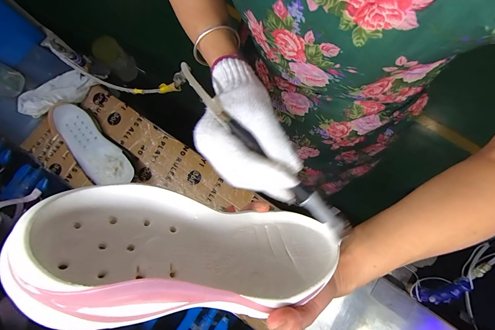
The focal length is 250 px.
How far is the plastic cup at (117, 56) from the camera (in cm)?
75.3
